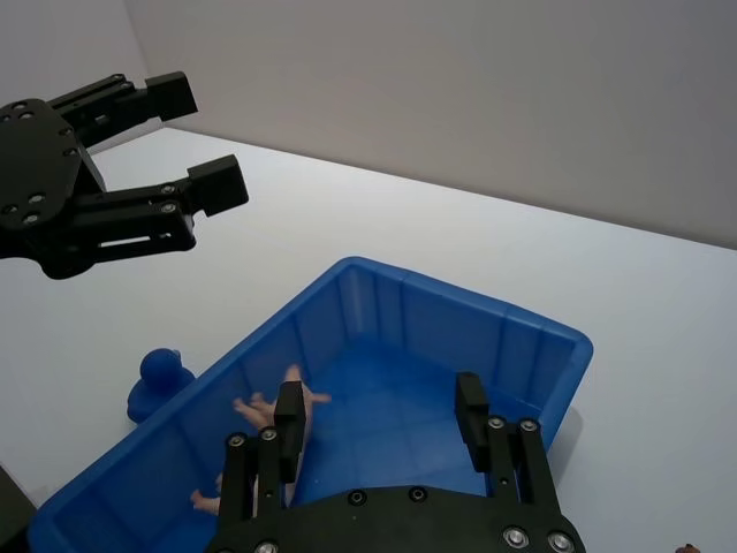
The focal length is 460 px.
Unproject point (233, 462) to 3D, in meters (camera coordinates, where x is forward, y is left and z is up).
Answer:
(0.140, 0.041, -0.058)

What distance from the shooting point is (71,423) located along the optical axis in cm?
34.1

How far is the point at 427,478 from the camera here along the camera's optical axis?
269 mm

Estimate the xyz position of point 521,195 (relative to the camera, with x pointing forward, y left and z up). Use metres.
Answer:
(0.518, -0.177, 0.094)

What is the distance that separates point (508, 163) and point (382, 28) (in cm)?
20.4

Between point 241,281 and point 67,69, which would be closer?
point 241,281

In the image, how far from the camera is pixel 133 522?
0.774 ft

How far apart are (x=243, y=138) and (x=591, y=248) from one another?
55.4 cm

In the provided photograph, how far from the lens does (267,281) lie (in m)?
0.448

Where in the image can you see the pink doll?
(267, 406)

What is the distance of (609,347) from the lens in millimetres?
340

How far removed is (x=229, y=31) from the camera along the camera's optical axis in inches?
24.56

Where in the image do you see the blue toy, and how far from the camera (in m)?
(156, 378), 0.307 m

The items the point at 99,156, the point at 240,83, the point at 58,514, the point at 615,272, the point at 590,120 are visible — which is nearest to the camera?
the point at 58,514

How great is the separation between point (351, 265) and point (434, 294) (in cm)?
6.7

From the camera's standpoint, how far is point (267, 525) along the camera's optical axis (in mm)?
106

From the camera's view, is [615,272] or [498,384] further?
[615,272]

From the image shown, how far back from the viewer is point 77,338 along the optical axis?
0.409m

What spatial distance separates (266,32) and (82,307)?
1.338ft
